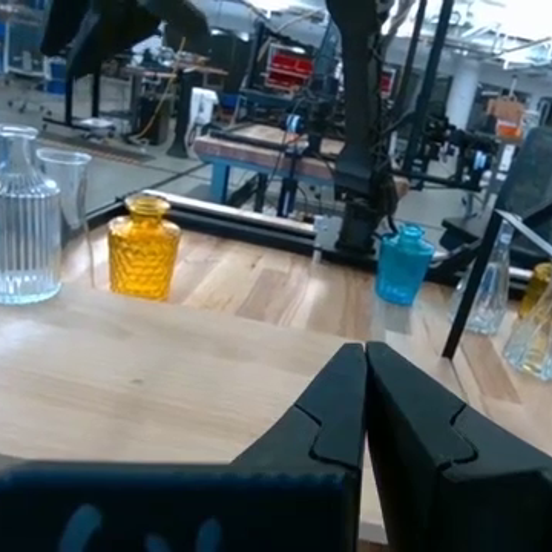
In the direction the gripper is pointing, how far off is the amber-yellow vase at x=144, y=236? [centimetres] 38.9
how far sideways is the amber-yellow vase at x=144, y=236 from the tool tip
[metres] 0.192 left
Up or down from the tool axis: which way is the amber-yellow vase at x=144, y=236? down
